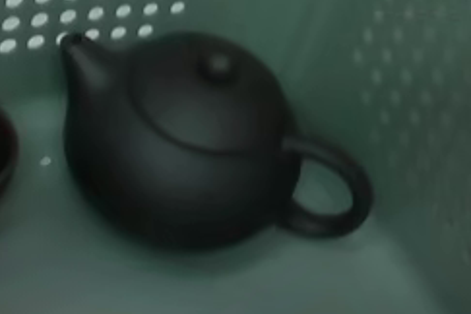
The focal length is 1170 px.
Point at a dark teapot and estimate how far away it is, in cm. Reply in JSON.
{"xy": [185, 150], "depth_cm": 37.4}
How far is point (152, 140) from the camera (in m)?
0.375
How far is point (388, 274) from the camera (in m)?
0.417
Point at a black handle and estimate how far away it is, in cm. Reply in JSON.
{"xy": [311, 223], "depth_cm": 41.3}
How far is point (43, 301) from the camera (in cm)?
37.5
